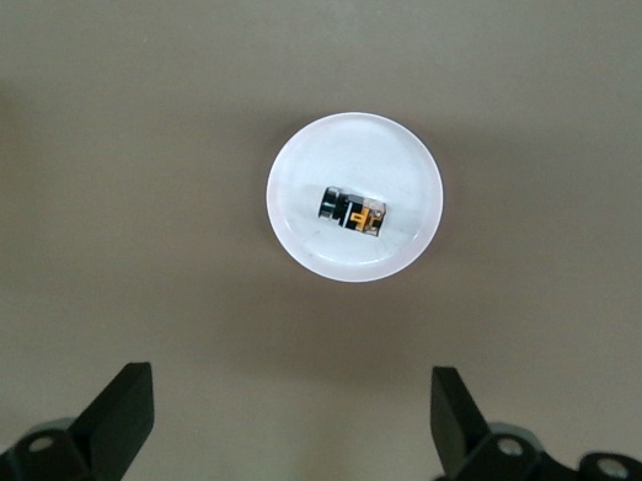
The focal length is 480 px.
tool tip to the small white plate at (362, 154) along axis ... 34.6 cm
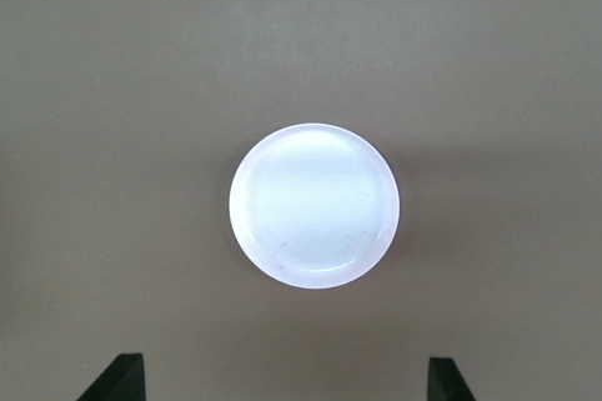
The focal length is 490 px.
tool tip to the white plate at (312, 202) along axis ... 37.8 cm
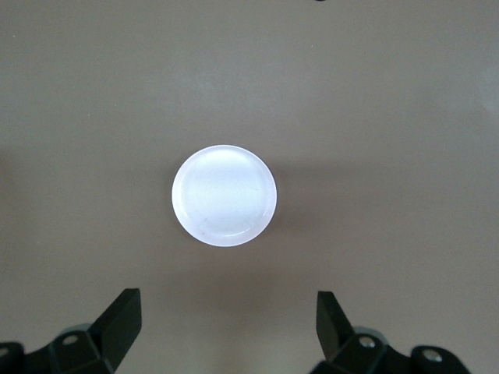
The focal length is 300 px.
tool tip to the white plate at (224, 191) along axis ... 38.7 cm
